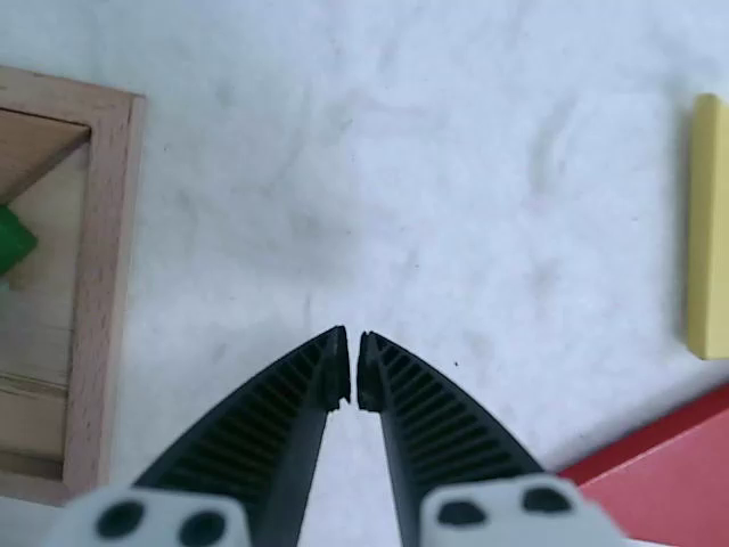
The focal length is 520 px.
Range to the surface at x=125, y=504?
1) 7.5 cm
2) 24.0 cm
3) 13.4 cm
Answer: 1
How far off is the surface at x=705, y=237 from whoever took this picture?
1) 13.4 cm
2) 59.0 cm
3) 6.4 cm
4) 28.1 cm
Answer: 1
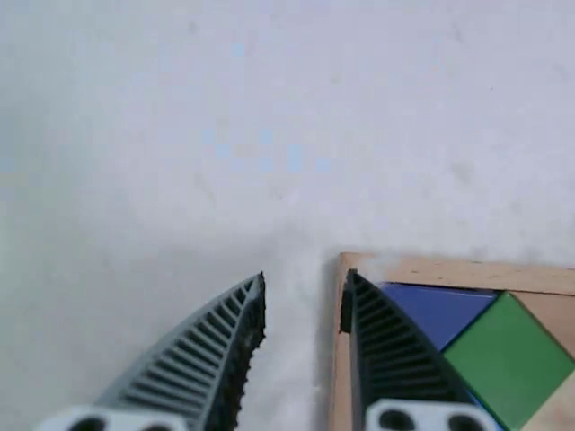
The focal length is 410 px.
Range to the surface at x=21, y=206?
1) 21.5 cm
2) 14.7 cm
Answer: 2
How far off is the surface at x=337, y=348 from whoever took this picture?
1) 40.2 cm
2) 23.3 cm
3) 13.5 cm
Answer: 3
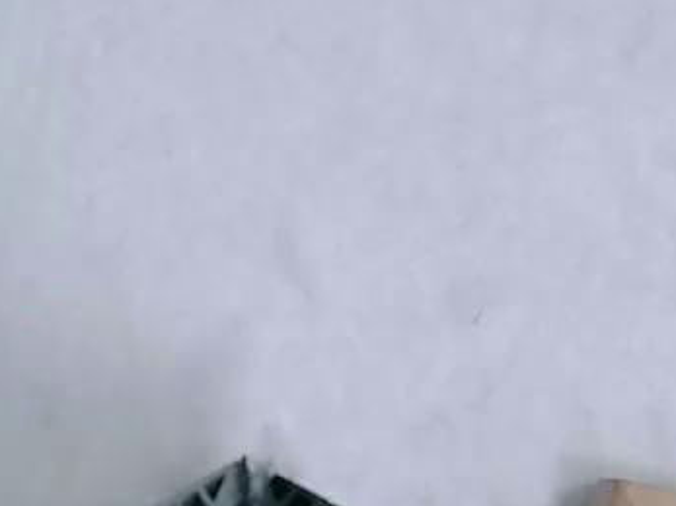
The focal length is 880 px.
Range to the surface at x=119, y=316?
1) 13.1 cm
2) 25.0 cm
3) 48.0 cm
Answer: 1
How far off is the surface at x=112, y=14 from whoever took this picture?
1) 29.0 cm
2) 14.1 cm
3) 9.9 cm
4) 20.3 cm
Answer: 2
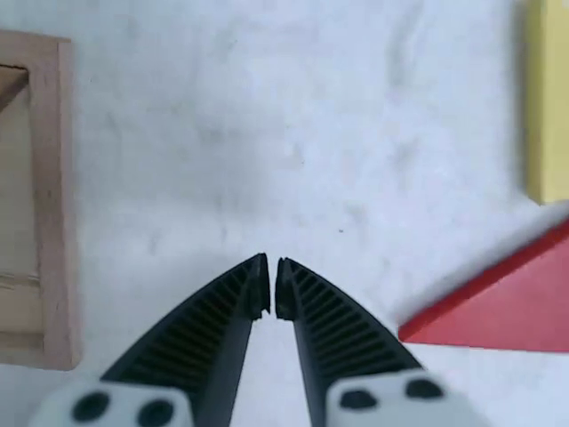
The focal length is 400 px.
Range to the surface at x=426, y=265?
1) 41.9 cm
2) 21.1 cm
3) 29.7 cm
4) 15.0 cm
Answer: 4
How far off is the surface at x=140, y=224 from whoever took this picture?
1) 9.5 cm
2) 15.2 cm
Answer: 2
